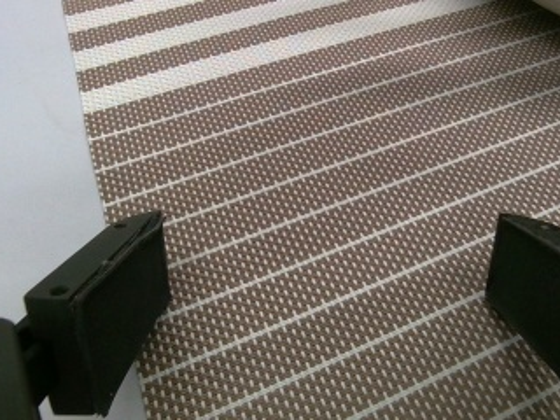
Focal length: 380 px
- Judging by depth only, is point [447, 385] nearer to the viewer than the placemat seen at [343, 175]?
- Yes
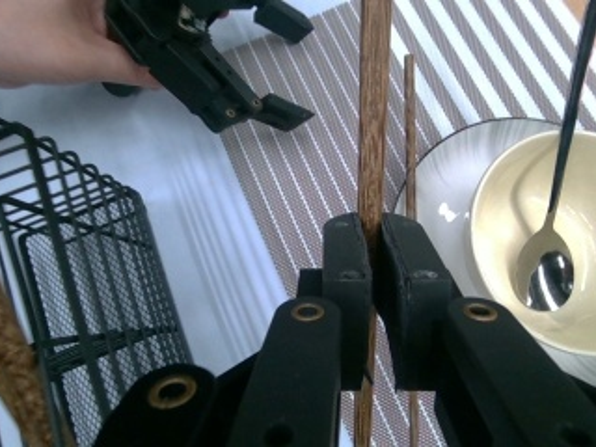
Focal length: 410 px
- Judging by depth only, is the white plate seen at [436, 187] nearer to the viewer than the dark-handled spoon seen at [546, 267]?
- No
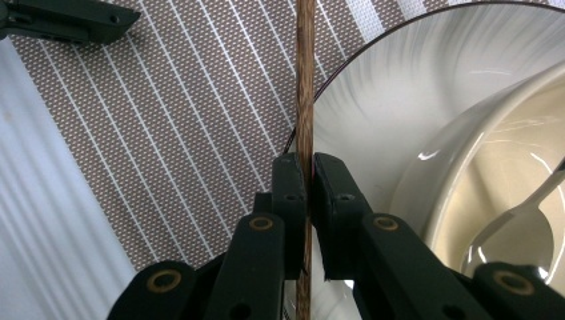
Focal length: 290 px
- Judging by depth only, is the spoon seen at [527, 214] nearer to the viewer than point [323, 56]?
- Yes
